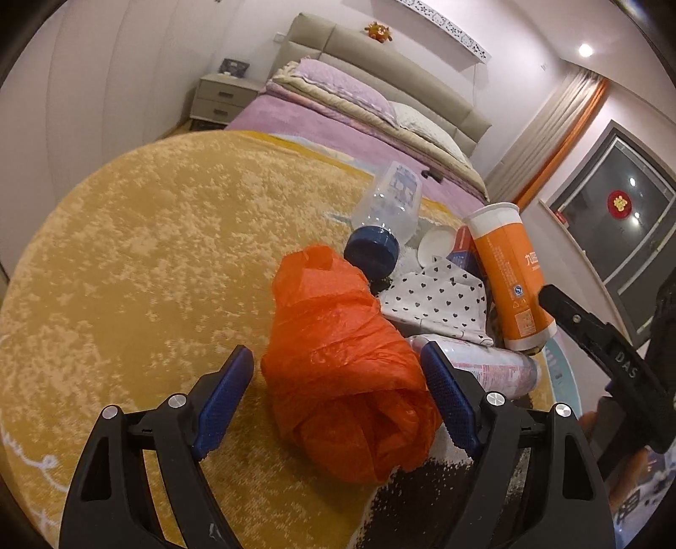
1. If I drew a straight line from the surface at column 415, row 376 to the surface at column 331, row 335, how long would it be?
3.7 centimeters
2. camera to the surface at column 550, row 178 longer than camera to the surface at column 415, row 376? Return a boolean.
true
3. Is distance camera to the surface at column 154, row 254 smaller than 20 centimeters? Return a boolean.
true
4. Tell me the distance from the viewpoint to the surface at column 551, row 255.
163.2 centimeters
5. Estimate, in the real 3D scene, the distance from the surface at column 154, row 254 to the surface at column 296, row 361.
11.4 centimeters
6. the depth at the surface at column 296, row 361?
9.4 centimeters
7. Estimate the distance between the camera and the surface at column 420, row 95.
161.4 centimeters
